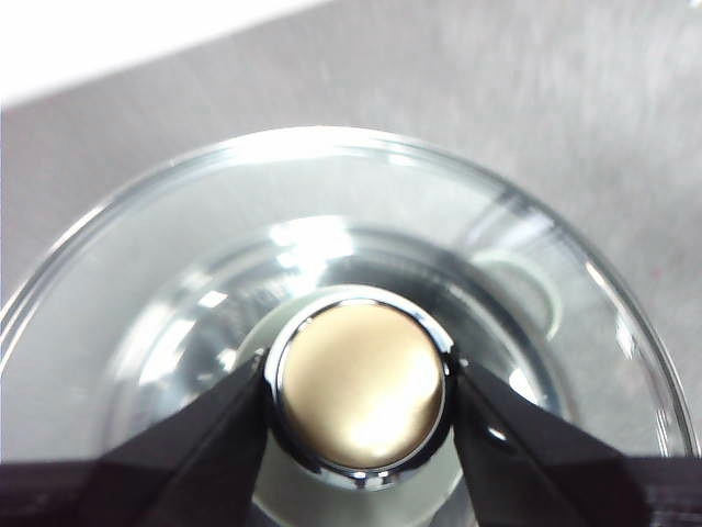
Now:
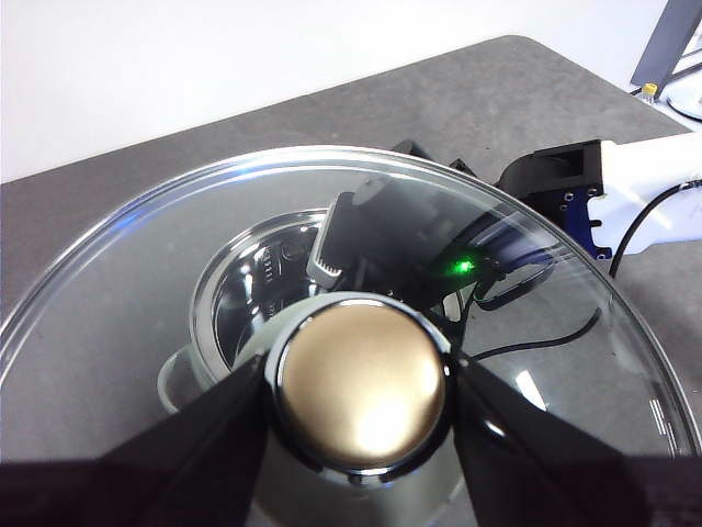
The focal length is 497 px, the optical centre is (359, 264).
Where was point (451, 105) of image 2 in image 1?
[481, 34]
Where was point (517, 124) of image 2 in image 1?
[570, 61]
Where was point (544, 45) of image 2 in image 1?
out of view
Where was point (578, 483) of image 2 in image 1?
on the gripper
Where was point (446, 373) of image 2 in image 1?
on the gripper
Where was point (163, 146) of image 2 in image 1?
[87, 97]
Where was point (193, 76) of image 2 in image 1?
out of view
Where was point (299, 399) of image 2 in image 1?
moved
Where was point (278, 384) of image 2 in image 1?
moved
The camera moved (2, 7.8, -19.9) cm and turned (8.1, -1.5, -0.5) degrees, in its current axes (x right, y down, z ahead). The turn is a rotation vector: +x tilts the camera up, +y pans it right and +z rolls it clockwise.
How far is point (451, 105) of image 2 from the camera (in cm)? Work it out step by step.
In image 1: (481, 34)
Lens distortion: small
Without the rotation = (481, 34) rotated by (-8.1, 1.5, 0.5) degrees = (490, 114)
Shift in x = 490 - 451 = 39 px
Pixels from centre = 490 - 359 = 131 px
Depth = (focal length · move right - pixels from centre · move ahead) / shift = (497 · 2 - 131 · (-19.9)) / 39 = (994 - (-2606.9)) / 39 = 3600.9 / 39 = 92.3 cm
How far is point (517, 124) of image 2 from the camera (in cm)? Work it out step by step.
In image 1: (570, 61)
Lens distortion: small
Without the rotation = (570, 61) rotated by (-8.1, 1.5, 0.5) degrees = (577, 139)
Shift in x = 577 - 517 = 60 px
Pixels from centre = 577 - 359 = 218 px
Depth = (focal length · move right - pixels from centre · move ahead) / shift = (497 · 2 - 218 · (-19.9)) / 60 = (994 - (-4338.2)) / 60 = 5332.2 / 60 = 88.9 cm
